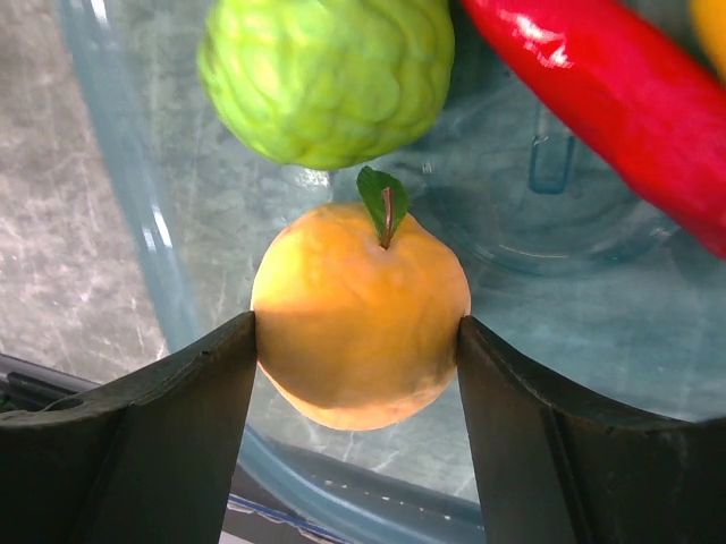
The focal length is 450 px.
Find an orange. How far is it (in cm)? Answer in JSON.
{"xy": [360, 312], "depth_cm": 12.5}
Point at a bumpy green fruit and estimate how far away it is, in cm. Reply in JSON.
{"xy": [323, 74], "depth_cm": 10.8}
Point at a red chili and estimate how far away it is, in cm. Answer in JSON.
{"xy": [600, 102], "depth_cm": 11.3}
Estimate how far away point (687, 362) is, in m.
0.18
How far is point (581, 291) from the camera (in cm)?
18.1
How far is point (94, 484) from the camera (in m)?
0.06
